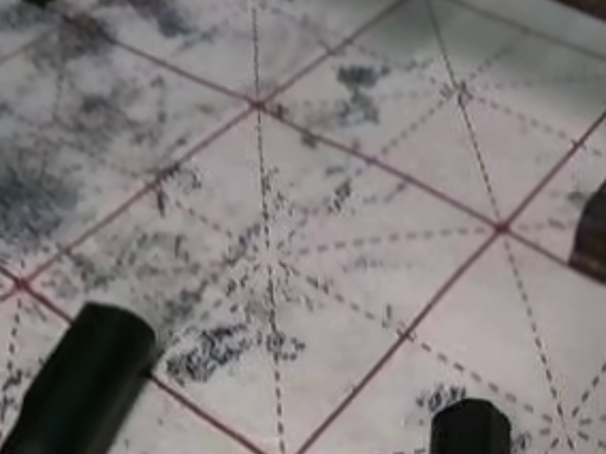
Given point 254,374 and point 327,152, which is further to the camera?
point 327,152

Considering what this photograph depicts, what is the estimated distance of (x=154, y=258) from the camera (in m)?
0.253

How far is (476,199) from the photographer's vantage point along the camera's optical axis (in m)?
0.258

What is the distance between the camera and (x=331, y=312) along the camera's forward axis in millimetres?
232

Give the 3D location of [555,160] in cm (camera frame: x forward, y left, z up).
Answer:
(26.7, -8.2, 2.2)

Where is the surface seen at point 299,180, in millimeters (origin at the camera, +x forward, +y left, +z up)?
(271, 0, 15)

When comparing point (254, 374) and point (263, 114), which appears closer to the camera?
point (254, 374)

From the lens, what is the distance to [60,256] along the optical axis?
10.11 inches

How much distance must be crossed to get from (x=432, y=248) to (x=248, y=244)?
5.4cm

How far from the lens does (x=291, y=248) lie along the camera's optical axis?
0.820 ft

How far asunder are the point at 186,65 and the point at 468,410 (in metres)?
0.193

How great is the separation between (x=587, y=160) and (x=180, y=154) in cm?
13.2

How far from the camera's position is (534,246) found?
9.51 inches

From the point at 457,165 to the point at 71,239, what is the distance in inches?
4.74

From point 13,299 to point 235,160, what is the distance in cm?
7.9

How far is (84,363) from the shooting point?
208mm

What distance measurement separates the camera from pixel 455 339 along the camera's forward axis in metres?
0.221

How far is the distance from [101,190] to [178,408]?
8.8 cm

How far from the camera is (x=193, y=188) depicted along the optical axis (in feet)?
0.892

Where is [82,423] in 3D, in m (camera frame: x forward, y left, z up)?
(0.200, 0.050, -0.046)
